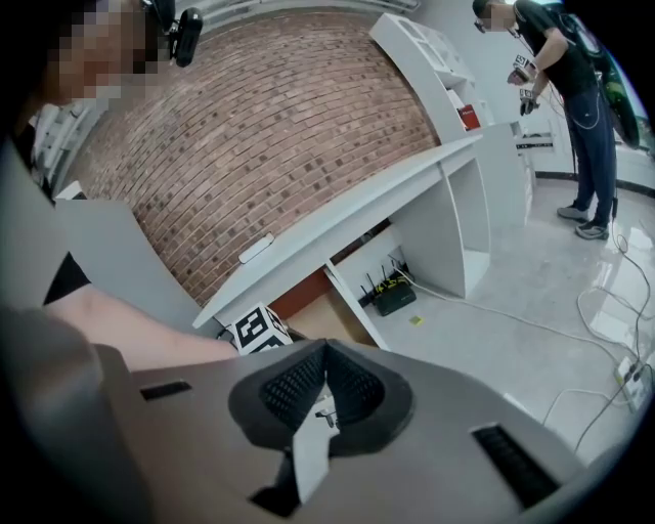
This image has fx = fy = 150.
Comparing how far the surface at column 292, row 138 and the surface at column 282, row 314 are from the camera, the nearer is the surface at column 282, row 314.
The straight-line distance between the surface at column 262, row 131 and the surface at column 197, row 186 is 46.7 cm.
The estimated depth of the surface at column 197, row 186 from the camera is 62.7 cm.
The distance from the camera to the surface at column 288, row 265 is 34.3 cm.
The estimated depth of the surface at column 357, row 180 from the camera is 88.9 cm.
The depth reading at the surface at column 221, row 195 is 68.6 cm.
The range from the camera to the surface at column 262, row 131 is 65.3 cm.
